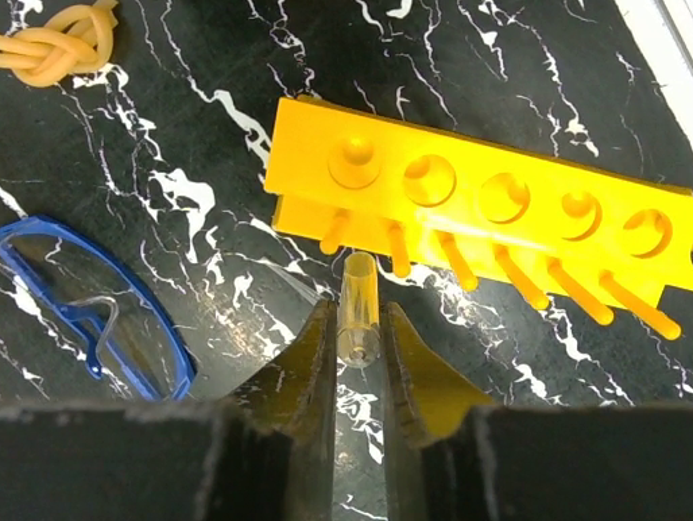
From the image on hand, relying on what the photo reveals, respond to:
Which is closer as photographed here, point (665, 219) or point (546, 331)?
point (665, 219)

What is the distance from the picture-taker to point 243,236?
318mm

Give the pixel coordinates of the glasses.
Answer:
(134, 324)

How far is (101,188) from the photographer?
313mm

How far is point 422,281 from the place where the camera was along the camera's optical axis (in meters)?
0.32

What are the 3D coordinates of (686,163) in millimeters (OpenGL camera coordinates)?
(199, 56, -296)

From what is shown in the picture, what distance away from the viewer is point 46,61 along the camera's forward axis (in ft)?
0.92

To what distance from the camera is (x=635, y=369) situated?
333 millimetres

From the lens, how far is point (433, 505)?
0.06 m

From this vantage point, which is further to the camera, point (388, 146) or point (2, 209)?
point (2, 209)

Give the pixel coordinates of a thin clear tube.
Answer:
(359, 300)

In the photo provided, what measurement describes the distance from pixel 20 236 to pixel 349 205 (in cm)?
22.3

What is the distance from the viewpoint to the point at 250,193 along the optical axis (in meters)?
0.31

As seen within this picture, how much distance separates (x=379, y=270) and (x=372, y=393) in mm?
83

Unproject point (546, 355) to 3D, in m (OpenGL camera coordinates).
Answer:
(0.128, -0.061, -0.332)

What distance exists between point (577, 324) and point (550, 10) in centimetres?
18.6

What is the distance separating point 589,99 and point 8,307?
0.37 meters

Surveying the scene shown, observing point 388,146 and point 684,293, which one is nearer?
point 388,146

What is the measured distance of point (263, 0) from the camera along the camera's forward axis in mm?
282
